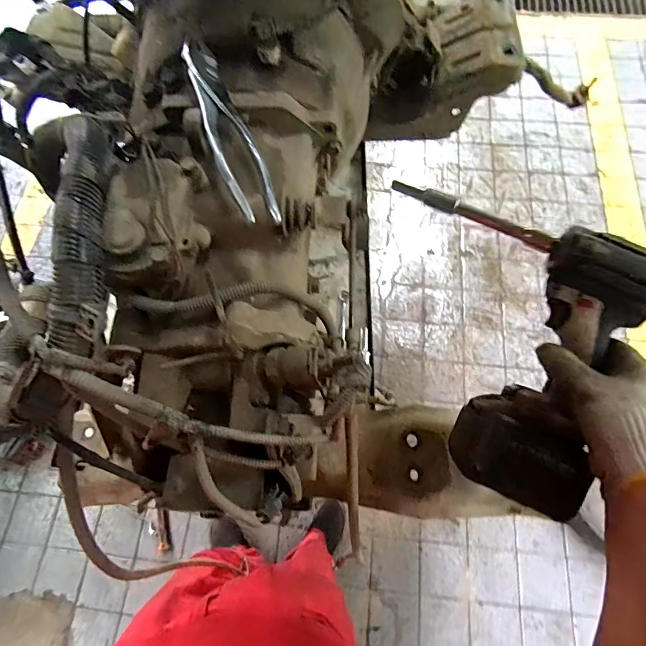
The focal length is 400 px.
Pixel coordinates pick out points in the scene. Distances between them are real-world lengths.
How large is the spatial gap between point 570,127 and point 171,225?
2.232 meters

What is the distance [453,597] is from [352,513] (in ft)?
3.624

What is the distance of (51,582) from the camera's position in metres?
1.309

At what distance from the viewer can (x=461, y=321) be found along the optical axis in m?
1.571

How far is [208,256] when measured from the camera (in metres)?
0.355

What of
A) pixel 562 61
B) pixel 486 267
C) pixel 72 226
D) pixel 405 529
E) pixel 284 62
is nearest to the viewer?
pixel 72 226

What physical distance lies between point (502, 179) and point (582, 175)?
36.9cm

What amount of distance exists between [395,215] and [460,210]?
1.350 m

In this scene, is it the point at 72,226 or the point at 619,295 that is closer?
the point at 72,226

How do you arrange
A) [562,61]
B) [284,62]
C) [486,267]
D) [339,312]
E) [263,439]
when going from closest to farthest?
[263,439], [284,62], [339,312], [486,267], [562,61]

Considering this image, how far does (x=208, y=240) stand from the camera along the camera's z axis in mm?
344

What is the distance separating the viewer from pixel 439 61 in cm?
64.8

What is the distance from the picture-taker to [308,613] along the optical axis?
538 millimetres

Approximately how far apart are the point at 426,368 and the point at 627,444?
3.899ft

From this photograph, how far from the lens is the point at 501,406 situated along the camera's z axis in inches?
15.49

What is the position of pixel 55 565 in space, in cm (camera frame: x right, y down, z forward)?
(-87.3, 79.4, 131.2)

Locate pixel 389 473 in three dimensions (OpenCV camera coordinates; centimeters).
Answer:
(8.0, 18.1, 48.2)

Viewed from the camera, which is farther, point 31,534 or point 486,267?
point 486,267

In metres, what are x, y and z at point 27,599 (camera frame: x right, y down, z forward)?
(-0.956, 0.894, 1.300)

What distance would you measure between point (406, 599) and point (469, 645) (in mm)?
216

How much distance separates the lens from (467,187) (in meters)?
1.811

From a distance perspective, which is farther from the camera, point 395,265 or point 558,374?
point 395,265

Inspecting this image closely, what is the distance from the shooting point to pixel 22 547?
132.9cm
